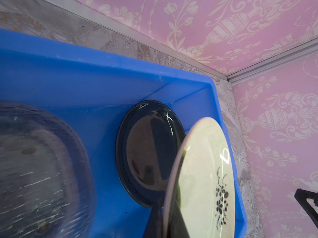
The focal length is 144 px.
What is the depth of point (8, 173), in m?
0.116
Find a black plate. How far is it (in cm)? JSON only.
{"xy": [149, 150], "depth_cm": 21.9}
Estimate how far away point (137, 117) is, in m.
0.200
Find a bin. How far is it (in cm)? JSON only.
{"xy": [74, 73], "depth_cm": 10.7}
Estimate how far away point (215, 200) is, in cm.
17.4
